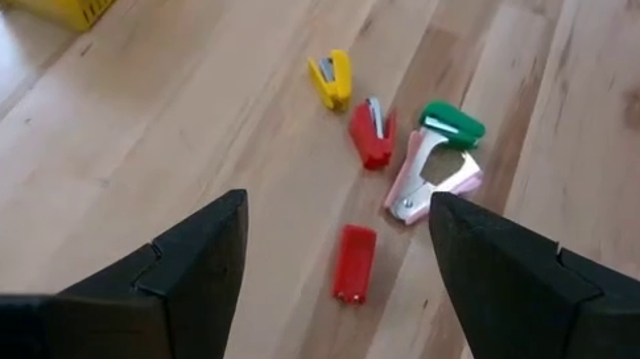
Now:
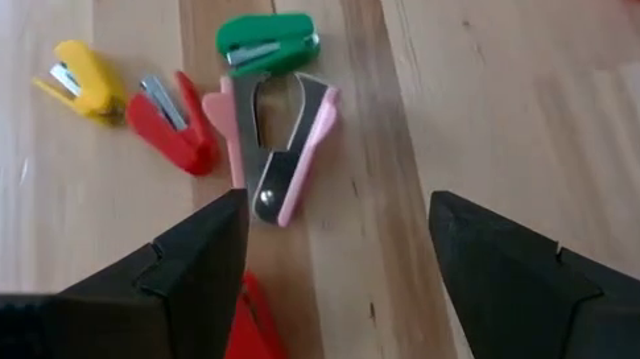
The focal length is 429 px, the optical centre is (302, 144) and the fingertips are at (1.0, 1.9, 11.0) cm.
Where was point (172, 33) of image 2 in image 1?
[393, 83]
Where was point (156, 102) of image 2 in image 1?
[373, 114]
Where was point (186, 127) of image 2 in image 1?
[383, 138]
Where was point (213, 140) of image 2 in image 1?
[392, 155]
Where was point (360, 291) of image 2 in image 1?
[424, 289]
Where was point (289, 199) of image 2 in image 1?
[419, 211]
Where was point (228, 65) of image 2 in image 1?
[424, 123]
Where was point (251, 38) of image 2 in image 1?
[445, 118]
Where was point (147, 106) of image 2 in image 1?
[367, 113]
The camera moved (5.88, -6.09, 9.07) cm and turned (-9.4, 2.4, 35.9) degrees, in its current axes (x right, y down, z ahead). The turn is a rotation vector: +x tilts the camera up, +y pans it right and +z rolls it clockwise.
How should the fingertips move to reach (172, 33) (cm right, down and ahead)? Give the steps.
Same point in image 1: (393, 83)
Lens distortion: small
Corrected for the turn = (393, 83) rotated by (9.4, -2.4, -35.9) degrees = (302, -25)
Shift in x = 302 − 172 = 130 px
Pixels from centre = 302 − 302 = 0 px
Depth = (focal length × move right − pixels from centre × move ahead) ÷ shift = (429 × 5.88 − 0 × 9.07) ÷ 130 = (2522.52 − 0) ÷ 130 = 2522.52 ÷ 130 = 19.4 cm
Right of the camera = (x − centre x) × depth ÷ focal length = (172 − 302) × 19.4 ÷ 429 = -5.9 cm
Down from the camera = (y − centre y) × depth ÷ focal length = (33 − 144) × 19.4 ÷ 429 = -5.0 cm
Offset = (right, down, depth) − fingertips = (-5.9, -5.0, 19.4) − (1.0, 1.9, 11.0) = (-6.9, -6.9, 8.4) cm
Would the fingertips close on that exact spot? no
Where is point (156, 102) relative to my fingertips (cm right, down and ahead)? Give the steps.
Same point in image 1: (373, 114)
Lens distortion: small
Corrected for the turn = (373, 114) rotated by (9.4, -2.4, -35.9) degrees = (304, 15)
Shift in x = 304 − 156 = 148 px
Pixels from centre = 304 − 302 = 2 px
Depth = (focal length × move right − pixels from centre × move ahead) ÷ shift = (429 × 5.88 − 2 × 9.07) ÷ 148 = (2522.52 − 18.14) ÷ 148 = 2504.38 ÷ 148 = 16.9 cm
Right of the camera = (x − centre x) × depth ÷ focal length = (156 − 302) × 16.9 ÷ 429 = -5.8 cm
Down from the camera = (y − centre y) × depth ÷ focal length = (102 − 144) × 16.9 ÷ 429 = -1.7 cm
Offset = (right, down, depth) − fingertips = (-5.8, -1.7, 16.9) − (1.0, 1.9, 11.0) = (-6.8, -3.6, 5.9) cm
Would the fingertips close on that exact spot? no
